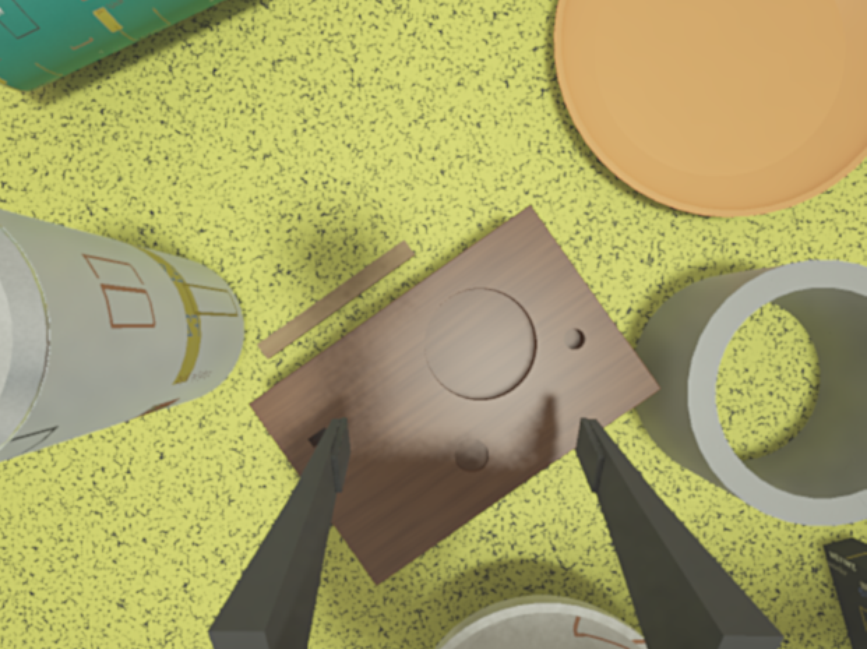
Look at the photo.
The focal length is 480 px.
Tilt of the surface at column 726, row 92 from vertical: 90 degrees
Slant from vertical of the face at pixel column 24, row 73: 4 degrees
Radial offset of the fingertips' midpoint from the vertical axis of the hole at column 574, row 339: 5.4 centimetres
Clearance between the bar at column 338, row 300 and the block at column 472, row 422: 1.4 centimetres
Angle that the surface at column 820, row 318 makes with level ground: 90 degrees
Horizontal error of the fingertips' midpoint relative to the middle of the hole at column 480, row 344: 3.0 centimetres
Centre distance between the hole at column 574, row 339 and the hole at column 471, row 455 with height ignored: 5.9 centimetres
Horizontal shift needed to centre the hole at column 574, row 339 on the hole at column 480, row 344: 3.6 centimetres
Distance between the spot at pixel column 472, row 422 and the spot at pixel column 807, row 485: 13.2 centimetres
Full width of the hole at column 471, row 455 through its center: 1.3 centimetres
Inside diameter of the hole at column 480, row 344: 4.3 centimetres
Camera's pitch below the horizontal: 89 degrees
